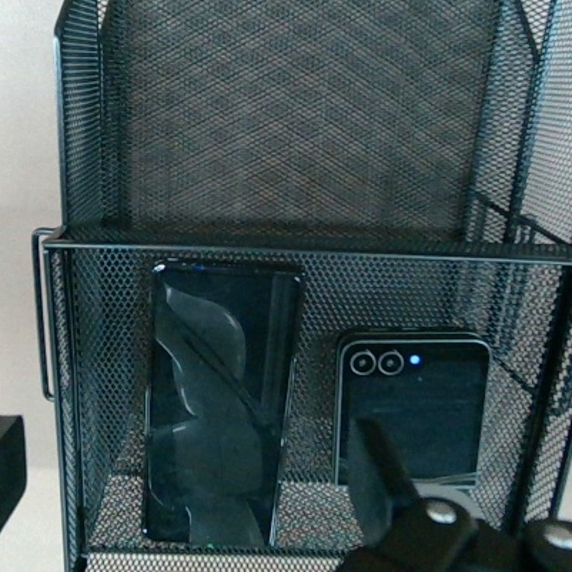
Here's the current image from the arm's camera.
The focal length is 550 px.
After mirroring the image left-to-right, would the folded phone at (411,407) sit to the right or left of the long phone at (218,401)?
=> Left.
If you packed items into a bag while scanning the picture left to right, would the folded phone at (411,407) go in after the long phone at (218,401)?
=> Yes.
